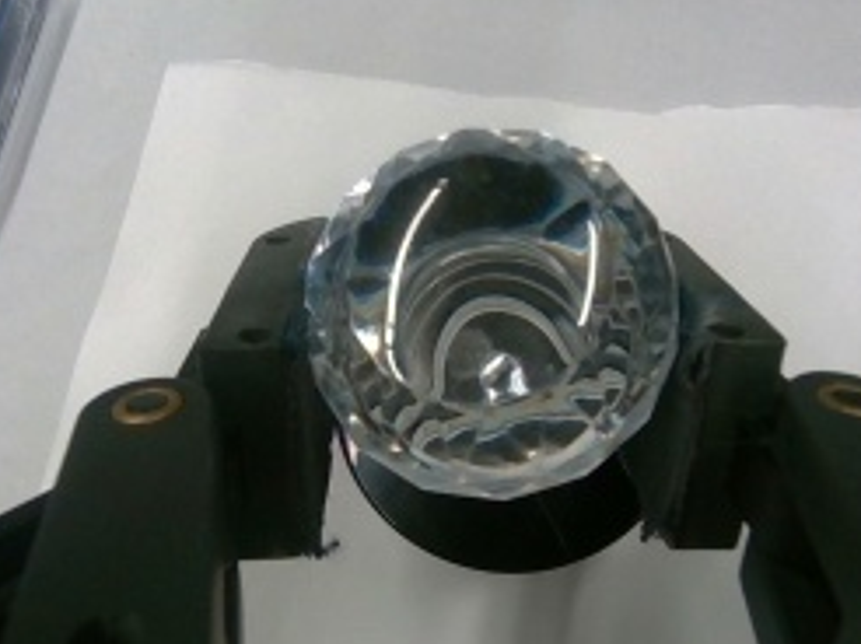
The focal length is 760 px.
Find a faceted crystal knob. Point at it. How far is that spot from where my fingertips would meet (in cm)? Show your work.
Where the fingertips would meet: at (458, 303), depth ≈ 10.8 cm
Faceted crystal knob: at (502, 194), depth ≈ 9.8 cm
Ahead = object depth − fingertip depth = 9.8 − 10.8 = -1.0 cm
Right of the fingertips ≈ 0.5 cm
Down from the fingertips ≈ -1.4 cm
Distance = √(ahead² + right² + down²) = √((-1.0)² + 0.5² + (-1.4)²) = 1.8 cm
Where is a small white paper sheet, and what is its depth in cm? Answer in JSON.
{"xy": [817, 197], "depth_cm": 12.8}
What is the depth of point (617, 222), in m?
0.095
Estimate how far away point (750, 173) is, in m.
0.131
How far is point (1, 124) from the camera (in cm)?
15.5
